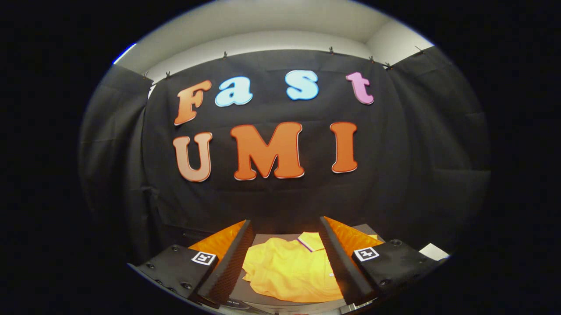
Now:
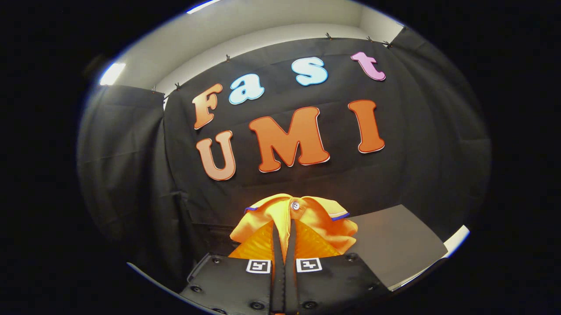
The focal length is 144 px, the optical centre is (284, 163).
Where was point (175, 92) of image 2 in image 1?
[164, 81]
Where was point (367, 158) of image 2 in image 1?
[338, 178]
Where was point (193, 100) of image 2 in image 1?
[179, 94]
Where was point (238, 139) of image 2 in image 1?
[217, 143]
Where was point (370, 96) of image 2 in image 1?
[353, 119]
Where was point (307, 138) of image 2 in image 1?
[285, 152]
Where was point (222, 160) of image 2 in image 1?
[198, 161]
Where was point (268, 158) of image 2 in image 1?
[245, 167]
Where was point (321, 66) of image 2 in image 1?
[314, 82]
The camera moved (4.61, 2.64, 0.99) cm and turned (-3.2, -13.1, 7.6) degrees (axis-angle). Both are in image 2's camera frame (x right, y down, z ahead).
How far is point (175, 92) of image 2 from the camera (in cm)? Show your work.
Match in image 1: (164, 81)
Lens distortion: too large to triangulate
Depth ≈ 92.5 cm
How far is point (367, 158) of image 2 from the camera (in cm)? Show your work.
Match in image 1: (338, 178)
Lens distortion: too large to triangulate
Depth ≈ 68.0 cm
